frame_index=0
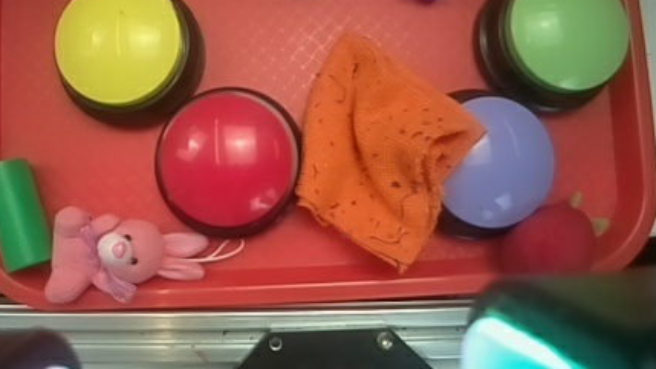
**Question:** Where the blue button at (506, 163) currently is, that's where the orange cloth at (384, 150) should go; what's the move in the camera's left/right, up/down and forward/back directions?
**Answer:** 6.7 centimetres to the right; 0.6 centimetres down; 0.1 centimetres forward

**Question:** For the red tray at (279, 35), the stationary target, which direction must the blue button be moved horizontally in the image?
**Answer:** Left

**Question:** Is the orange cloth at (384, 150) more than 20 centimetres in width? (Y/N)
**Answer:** N

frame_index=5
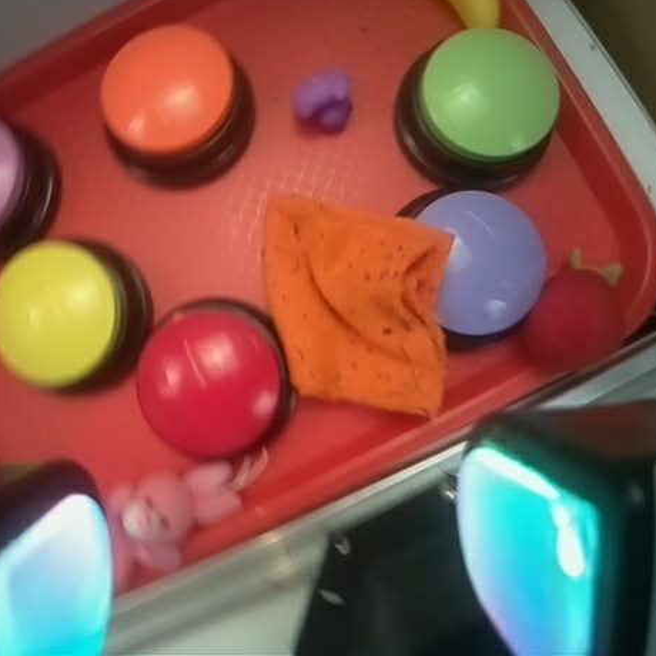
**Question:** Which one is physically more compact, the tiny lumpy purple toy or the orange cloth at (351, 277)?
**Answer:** The tiny lumpy purple toy

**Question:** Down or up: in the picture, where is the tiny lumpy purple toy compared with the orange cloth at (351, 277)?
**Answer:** Up

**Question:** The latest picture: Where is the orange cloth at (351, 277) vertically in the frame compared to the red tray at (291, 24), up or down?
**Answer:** Down

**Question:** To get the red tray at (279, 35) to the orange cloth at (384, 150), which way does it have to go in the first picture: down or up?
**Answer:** Down

